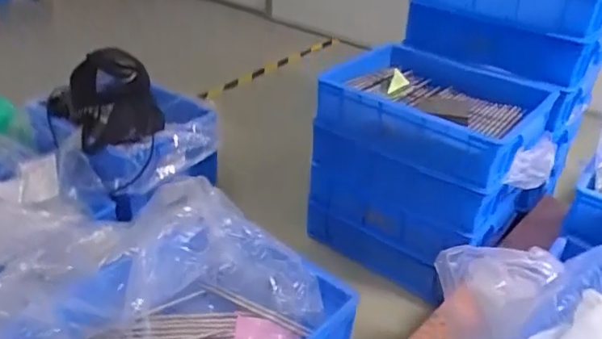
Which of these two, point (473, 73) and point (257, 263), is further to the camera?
point (473, 73)

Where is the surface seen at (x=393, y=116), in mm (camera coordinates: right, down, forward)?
(181, -103, 1050)

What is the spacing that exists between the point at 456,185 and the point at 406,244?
187 millimetres

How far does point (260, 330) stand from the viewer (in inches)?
30.41

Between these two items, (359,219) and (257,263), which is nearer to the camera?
(257,263)

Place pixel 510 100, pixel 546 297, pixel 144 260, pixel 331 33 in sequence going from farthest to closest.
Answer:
1. pixel 331 33
2. pixel 510 100
3. pixel 144 260
4. pixel 546 297

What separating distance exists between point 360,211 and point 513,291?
46.1cm

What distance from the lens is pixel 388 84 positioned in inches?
45.13

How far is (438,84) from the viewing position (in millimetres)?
1183

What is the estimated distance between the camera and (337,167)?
122.6cm

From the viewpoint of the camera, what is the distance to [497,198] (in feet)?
3.28

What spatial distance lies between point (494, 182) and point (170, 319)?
59.4 centimetres

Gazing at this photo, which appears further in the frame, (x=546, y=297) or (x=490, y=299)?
(x=490, y=299)

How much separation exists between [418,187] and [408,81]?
27.3 cm

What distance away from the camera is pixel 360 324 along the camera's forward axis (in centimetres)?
119.6

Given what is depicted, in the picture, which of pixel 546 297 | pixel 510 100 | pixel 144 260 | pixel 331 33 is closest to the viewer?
pixel 546 297

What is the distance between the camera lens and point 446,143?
98.7 cm

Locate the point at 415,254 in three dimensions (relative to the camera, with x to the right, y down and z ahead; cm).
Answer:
(23.5, 17.5, 110.6)

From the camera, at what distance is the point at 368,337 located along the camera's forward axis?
1170 mm

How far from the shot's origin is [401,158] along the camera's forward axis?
1.08m

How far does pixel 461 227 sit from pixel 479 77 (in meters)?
0.35

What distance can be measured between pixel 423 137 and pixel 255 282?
0.46 metres

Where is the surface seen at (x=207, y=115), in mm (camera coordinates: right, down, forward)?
(-240, -138, 1382)
